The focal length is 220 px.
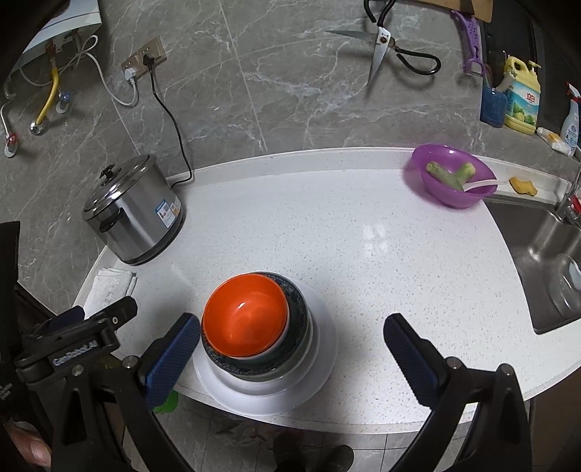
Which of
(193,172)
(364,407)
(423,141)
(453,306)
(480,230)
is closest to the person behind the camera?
(364,407)

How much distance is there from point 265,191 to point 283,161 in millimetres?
95

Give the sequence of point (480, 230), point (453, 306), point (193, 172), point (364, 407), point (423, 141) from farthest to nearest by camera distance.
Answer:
point (193, 172), point (423, 141), point (480, 230), point (453, 306), point (364, 407)

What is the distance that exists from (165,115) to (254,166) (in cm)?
31.4

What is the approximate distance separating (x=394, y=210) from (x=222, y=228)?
0.381 meters

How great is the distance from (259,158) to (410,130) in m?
0.403

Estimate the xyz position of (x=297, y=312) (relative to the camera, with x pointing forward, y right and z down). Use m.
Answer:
(0.265, 0.008, 0.077)

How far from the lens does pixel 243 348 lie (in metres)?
0.239

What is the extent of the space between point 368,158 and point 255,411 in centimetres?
57.3

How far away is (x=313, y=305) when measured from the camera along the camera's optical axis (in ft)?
1.074

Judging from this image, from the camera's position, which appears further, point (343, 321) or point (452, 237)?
point (452, 237)

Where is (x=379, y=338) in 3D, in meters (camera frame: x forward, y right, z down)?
(0.277, 0.125, 0.125)

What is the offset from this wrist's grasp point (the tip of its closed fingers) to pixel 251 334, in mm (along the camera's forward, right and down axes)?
(128, -50, 69)

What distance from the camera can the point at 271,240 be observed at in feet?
1.425

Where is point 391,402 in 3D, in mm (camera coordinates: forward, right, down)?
(215, 130, 198)

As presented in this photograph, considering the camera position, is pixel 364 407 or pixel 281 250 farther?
pixel 281 250

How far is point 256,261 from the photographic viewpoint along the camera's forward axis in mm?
408

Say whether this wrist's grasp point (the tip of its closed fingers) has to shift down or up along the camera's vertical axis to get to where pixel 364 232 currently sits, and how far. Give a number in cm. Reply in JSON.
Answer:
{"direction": "up", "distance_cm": 6.9}

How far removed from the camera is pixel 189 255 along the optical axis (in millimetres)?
460

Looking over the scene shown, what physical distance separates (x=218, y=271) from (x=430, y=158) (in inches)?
21.38

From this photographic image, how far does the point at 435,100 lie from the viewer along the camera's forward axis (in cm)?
34.4

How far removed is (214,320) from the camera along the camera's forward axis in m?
0.260

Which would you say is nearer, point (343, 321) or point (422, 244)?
point (343, 321)

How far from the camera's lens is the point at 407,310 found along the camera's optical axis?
11.43 inches

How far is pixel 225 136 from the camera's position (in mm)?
525

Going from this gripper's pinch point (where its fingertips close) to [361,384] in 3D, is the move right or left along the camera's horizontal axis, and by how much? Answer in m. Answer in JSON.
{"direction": "right", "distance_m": 0.092}

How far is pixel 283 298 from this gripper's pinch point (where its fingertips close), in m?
0.131
